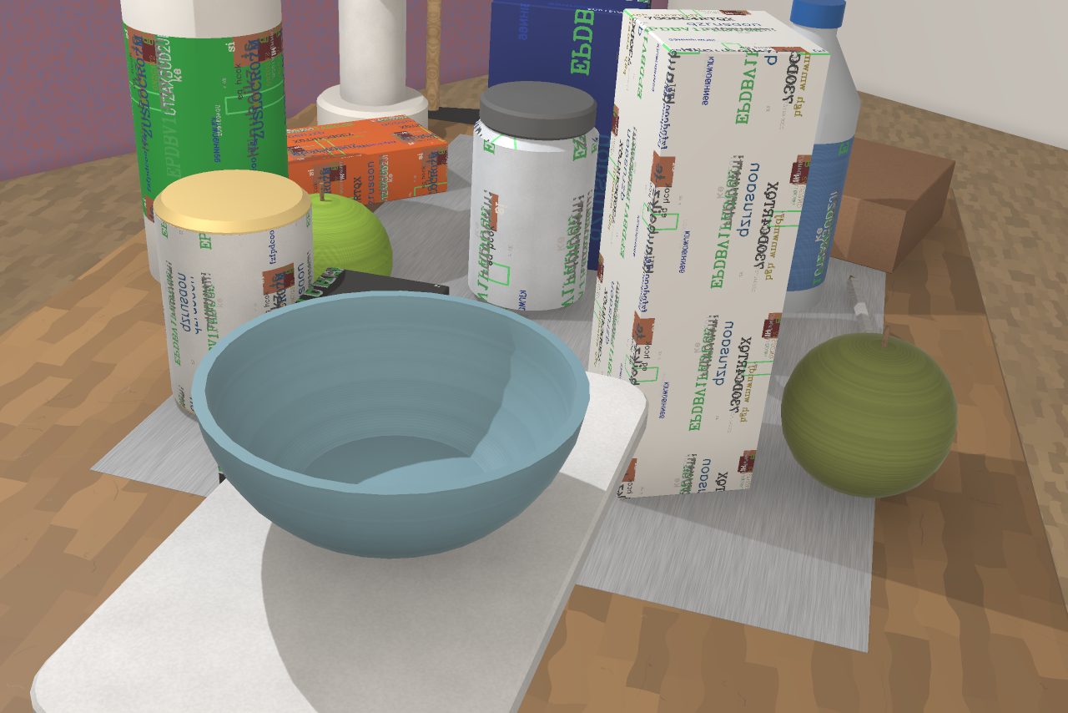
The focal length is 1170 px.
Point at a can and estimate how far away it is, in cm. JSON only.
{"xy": [227, 259], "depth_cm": 53.7}
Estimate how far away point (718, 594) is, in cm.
49.6
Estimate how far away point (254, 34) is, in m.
0.647
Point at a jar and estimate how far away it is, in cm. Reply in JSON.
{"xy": [532, 195], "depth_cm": 66.6}
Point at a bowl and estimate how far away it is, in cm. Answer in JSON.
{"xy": [390, 418], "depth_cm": 31.2}
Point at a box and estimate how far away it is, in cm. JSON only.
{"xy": [702, 233], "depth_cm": 48.9}
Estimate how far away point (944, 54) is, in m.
4.085
